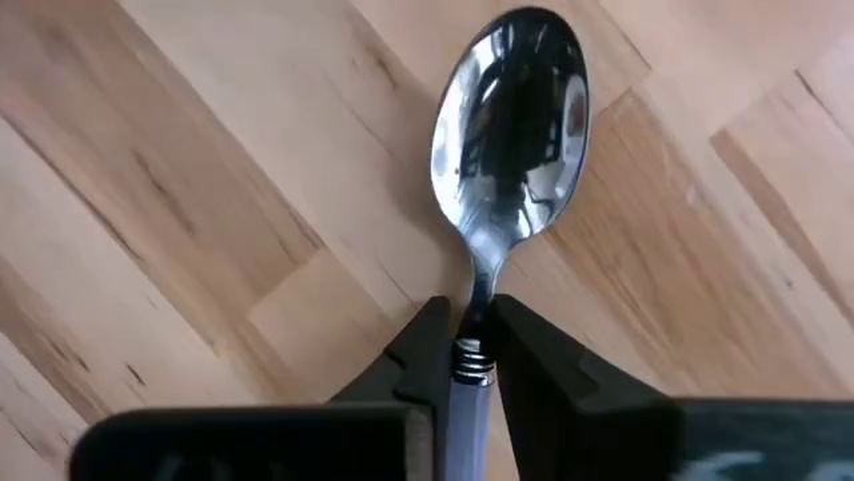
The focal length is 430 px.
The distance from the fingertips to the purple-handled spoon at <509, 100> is 51 mm.
